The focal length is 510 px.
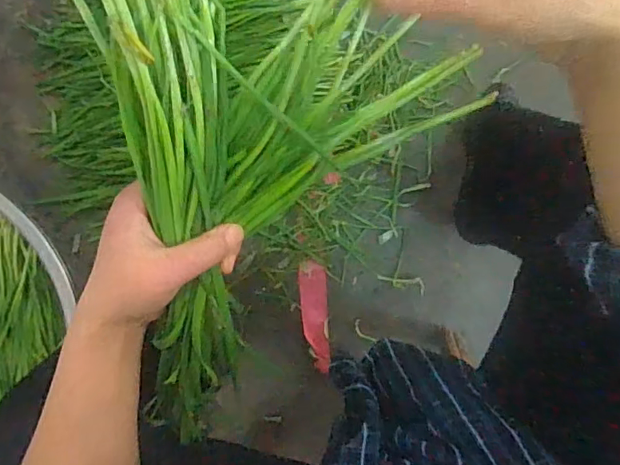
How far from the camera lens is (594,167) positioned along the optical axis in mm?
287

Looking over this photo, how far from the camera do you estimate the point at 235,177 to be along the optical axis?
0.298m

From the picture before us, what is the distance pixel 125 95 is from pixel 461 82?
0.670m

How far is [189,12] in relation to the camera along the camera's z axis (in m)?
0.225

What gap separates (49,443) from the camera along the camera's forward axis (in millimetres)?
308

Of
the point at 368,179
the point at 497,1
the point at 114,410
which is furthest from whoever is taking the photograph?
the point at 368,179

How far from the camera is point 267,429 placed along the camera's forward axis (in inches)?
32.10

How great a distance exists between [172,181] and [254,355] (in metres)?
0.603

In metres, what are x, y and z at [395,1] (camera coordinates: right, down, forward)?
(0.039, -0.104, 0.228)

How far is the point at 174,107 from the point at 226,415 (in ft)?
2.207

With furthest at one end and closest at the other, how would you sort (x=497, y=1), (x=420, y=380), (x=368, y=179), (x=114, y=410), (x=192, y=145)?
1. (x=368, y=179)
2. (x=420, y=380)
3. (x=114, y=410)
4. (x=192, y=145)
5. (x=497, y=1)

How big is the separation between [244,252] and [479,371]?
1.508 feet

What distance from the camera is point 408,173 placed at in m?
0.809

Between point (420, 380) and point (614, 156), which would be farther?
point (420, 380)

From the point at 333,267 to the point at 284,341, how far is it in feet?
0.480

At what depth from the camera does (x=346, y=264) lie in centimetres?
82.3

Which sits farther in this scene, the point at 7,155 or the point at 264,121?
the point at 7,155

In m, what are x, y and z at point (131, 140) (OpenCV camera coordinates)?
(-0.091, -0.047, 0.259)

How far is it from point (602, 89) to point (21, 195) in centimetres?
84.1

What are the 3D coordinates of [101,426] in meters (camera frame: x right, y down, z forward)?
(-0.130, 0.121, 0.316)

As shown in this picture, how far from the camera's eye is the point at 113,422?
32.1cm

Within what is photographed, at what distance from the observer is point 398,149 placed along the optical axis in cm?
78.8

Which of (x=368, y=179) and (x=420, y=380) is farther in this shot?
(x=368, y=179)
